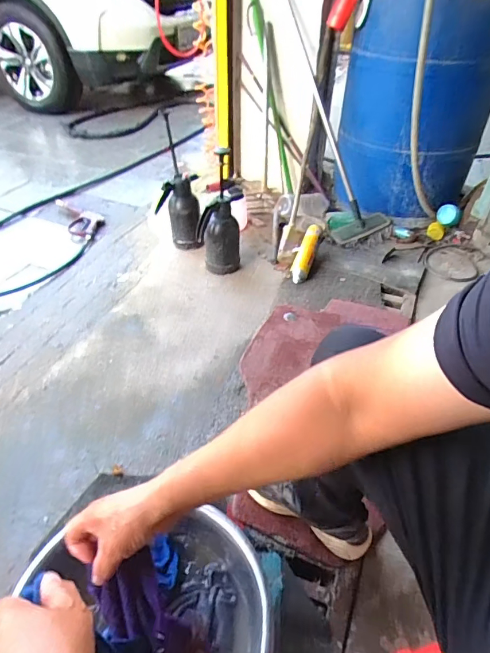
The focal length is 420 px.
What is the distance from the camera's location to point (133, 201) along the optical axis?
2187 mm

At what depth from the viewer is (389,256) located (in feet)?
5.399

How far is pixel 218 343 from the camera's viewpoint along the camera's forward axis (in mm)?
1300

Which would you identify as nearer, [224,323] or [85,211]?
[224,323]

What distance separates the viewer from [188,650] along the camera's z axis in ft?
2.204

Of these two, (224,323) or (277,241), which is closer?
(224,323)

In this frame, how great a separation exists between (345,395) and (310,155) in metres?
1.829

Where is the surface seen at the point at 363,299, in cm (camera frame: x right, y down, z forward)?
(40.9, -9.4, 145.2)

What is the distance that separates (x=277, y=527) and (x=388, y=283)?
0.969 meters

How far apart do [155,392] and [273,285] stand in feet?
2.015

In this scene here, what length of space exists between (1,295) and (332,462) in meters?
1.581

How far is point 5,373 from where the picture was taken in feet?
3.979

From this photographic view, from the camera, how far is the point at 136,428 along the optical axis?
1052 millimetres

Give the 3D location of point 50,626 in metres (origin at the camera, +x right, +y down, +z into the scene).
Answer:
(-0.134, 0.206, 0.289)

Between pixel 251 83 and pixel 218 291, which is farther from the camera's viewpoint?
pixel 251 83

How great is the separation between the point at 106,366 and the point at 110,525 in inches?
31.00

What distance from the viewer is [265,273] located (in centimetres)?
158.9

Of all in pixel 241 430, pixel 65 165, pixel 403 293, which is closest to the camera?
pixel 241 430

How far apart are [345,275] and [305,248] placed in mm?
178

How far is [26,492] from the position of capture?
0.934 metres

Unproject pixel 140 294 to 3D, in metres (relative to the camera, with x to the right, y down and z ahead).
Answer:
(-0.370, -0.112, 1.484)

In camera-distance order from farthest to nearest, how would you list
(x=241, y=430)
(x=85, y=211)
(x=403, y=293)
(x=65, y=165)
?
(x=65, y=165) > (x=85, y=211) > (x=403, y=293) > (x=241, y=430)

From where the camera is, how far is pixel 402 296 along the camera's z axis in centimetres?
146.2
